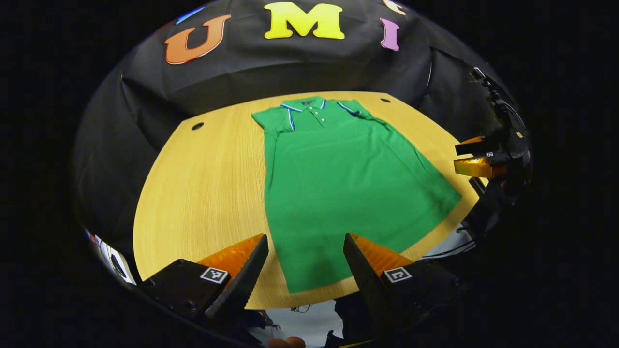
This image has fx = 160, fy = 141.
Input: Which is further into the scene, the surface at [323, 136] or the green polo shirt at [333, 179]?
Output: The surface at [323, 136]
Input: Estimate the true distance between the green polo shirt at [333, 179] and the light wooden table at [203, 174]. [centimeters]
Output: 26.4 cm
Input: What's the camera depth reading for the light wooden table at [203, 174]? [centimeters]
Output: 27.2 cm
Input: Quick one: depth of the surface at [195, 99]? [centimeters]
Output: 44.8 cm
